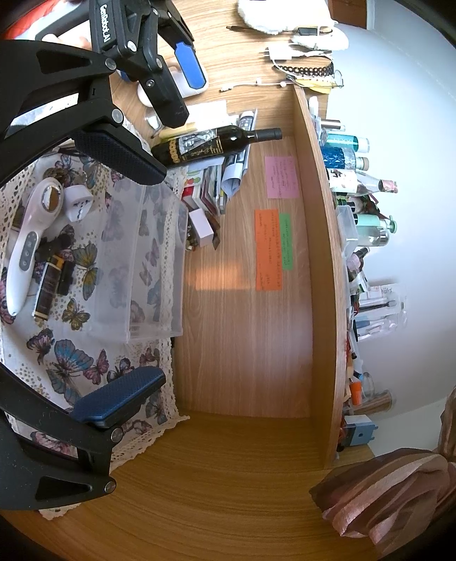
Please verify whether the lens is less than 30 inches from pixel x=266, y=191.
yep
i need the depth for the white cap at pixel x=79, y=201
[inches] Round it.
8
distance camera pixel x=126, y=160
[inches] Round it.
3
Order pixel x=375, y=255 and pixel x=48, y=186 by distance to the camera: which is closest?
pixel x=48, y=186
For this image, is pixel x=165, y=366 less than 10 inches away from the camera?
nope
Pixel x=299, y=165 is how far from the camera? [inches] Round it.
20
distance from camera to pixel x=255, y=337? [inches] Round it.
19
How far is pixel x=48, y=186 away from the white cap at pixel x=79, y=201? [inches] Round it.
2
